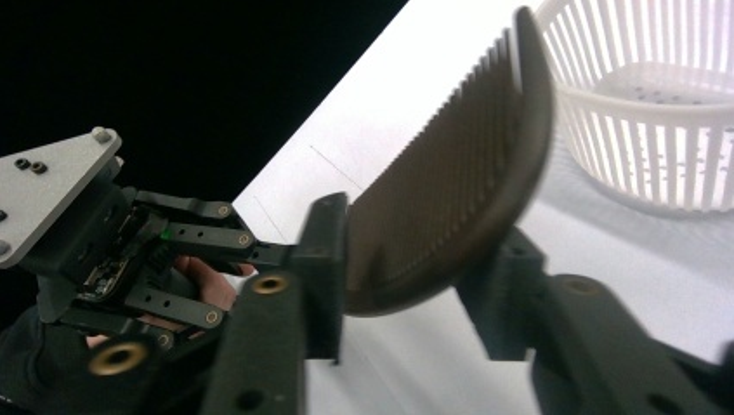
Taking depth into account, the spot at (x=507, y=141) and the spot at (x=98, y=19) are 101 cm apart.
Taking depth into account, the spot at (x=203, y=329) and the spot at (x=190, y=217) are 6 cm apart.
Taking depth into account, the spot at (x=710, y=235) and the spot at (x=245, y=82) are 103 cm apart.
The distance from the camera to the spot at (x=190, y=217) comes out to 20 cm.
The camera sees the spot at (x=245, y=82) at a depth of 102 cm.
From the viewpoint of this photo, the spot at (x=127, y=77) is 87 cm away.
Given the spot at (x=507, y=141) and the spot at (x=710, y=235), the farther one from the lens is the spot at (x=710, y=235).
